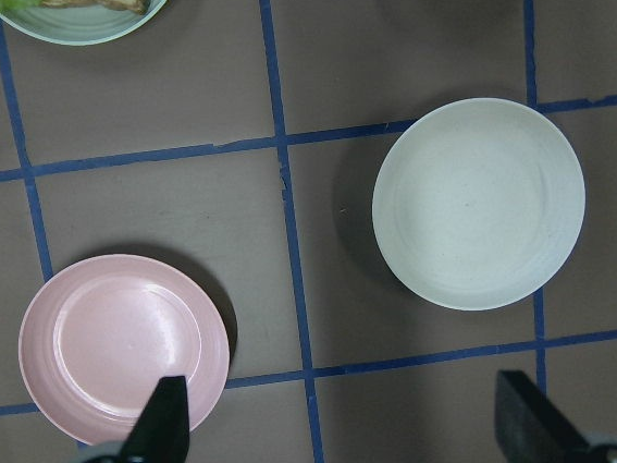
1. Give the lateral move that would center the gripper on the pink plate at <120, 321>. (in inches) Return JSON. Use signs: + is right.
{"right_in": -7.6}
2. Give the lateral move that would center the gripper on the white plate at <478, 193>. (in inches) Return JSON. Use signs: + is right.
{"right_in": 6.3}
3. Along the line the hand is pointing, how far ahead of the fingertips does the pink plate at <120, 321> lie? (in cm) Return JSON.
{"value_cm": 33.3}
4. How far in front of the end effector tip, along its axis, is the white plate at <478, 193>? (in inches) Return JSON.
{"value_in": 13.3}
